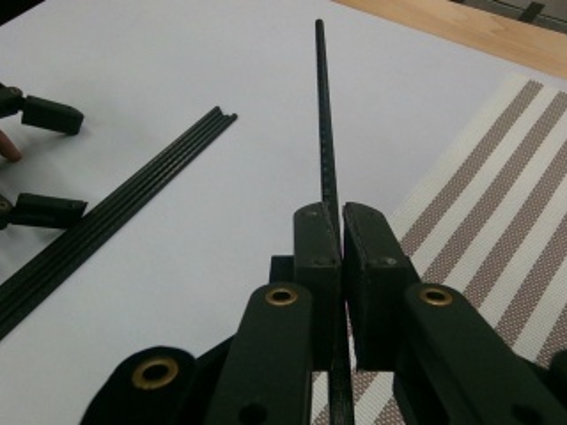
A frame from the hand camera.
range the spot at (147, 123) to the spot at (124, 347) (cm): 18.1
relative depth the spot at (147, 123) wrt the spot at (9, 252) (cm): 4.7
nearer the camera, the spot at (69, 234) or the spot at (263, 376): spot at (263, 376)
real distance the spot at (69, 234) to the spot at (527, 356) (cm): 28.6
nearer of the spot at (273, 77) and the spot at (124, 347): spot at (124, 347)
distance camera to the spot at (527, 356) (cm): 18.6
